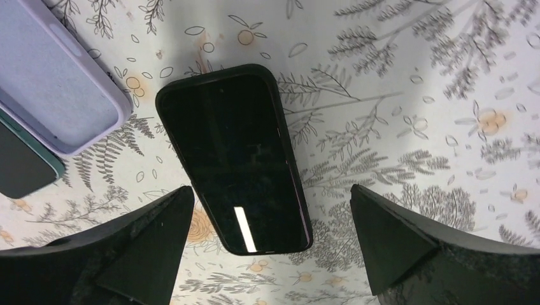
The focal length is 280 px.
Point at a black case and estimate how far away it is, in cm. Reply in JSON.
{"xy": [252, 69], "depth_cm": 15.1}
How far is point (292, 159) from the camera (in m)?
0.179
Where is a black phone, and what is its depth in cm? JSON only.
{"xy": [220, 110], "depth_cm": 16.5}
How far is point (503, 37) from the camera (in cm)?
13.9
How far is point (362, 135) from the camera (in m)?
0.176
